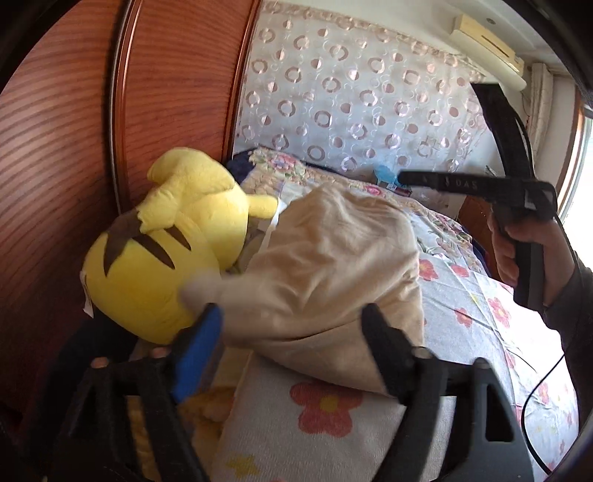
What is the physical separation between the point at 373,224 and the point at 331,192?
69 millimetres

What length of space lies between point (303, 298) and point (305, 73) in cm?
184.1

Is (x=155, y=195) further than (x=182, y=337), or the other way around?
(x=155, y=195)

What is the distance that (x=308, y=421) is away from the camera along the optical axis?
115mm

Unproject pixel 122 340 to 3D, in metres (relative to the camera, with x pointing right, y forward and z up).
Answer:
(-0.295, 0.298, -0.160)

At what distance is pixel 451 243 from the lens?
3.098ft

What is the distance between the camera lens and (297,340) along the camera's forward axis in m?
0.133

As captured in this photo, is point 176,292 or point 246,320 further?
point 176,292

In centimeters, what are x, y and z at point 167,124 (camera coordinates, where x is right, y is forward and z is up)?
(-36.8, 54.1, 37.3)

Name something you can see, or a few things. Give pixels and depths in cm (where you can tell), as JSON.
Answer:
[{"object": "flowered bedsheet", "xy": [481, 326]}, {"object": "beige garment", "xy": [333, 267], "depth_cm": 17.6}, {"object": "yellow plush toy", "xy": [162, 252], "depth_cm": 28.4}]

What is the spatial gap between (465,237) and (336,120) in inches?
49.50

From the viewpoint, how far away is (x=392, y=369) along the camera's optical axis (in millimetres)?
70

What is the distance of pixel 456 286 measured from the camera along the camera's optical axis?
25.6 cm

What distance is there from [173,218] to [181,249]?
1.89 inches

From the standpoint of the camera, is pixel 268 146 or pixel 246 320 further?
pixel 268 146

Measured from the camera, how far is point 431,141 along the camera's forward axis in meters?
1.465

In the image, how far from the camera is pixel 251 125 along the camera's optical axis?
1.698 meters

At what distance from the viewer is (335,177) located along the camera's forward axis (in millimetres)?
1175
